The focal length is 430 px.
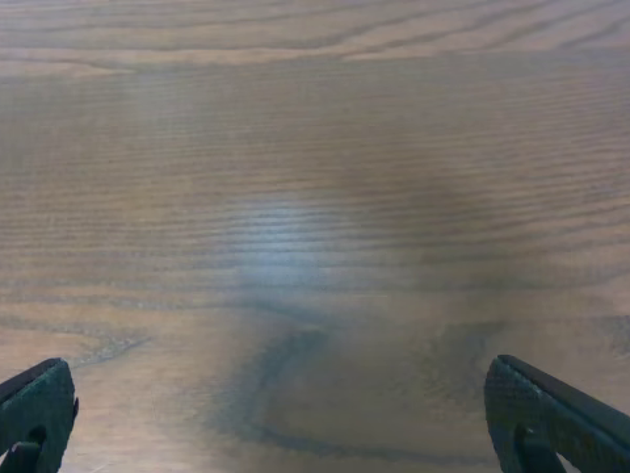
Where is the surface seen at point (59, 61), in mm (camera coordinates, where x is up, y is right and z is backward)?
(118, -171, -268)

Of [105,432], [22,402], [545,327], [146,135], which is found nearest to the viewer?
[22,402]

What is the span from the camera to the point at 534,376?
3.37 inches

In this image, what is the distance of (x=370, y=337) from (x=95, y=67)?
242mm

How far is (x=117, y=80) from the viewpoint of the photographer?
26.1cm

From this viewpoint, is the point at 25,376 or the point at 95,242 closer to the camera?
the point at 25,376

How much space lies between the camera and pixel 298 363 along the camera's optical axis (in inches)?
7.13

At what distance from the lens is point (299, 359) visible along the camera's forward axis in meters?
0.182

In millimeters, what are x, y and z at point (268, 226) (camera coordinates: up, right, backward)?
(5, -24, -214)

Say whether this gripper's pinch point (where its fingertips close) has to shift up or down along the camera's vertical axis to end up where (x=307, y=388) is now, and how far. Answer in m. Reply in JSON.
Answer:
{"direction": "down", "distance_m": 0.028}

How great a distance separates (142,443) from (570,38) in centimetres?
34.6

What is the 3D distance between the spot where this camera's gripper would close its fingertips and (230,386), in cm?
8.8

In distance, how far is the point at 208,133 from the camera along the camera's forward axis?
24.2 centimetres

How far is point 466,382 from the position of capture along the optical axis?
182 millimetres

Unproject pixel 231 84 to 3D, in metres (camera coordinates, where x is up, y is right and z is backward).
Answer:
(0.095, -0.053, -0.263)

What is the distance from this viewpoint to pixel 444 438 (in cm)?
17.1

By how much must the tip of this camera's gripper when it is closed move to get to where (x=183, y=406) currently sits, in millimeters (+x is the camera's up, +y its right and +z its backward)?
(-35, -44, -75)

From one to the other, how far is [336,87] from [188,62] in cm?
9.9

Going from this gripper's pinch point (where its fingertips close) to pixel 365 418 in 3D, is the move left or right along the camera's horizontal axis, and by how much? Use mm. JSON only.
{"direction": "right", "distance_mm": 29}

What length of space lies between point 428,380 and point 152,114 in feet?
0.678

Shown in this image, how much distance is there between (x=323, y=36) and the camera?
0.290 m

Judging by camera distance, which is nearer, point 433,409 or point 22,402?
point 22,402

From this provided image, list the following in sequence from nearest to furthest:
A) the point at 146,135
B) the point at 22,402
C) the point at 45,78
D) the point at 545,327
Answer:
the point at 22,402
the point at 545,327
the point at 146,135
the point at 45,78

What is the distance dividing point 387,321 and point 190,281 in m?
0.092

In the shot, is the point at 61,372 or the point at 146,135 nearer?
the point at 61,372

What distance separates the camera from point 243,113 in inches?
9.89

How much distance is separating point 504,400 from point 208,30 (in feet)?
0.944
